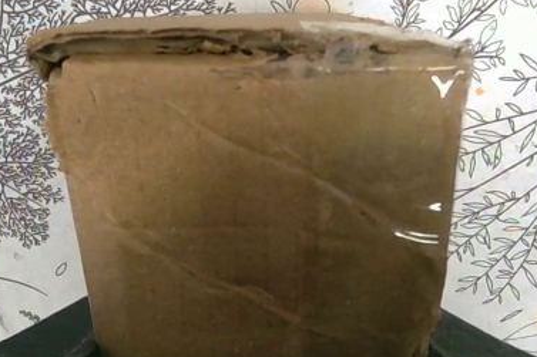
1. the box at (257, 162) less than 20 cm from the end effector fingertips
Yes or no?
yes
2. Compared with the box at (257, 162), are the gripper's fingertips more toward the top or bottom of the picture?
bottom
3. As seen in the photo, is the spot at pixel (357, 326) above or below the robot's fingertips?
below
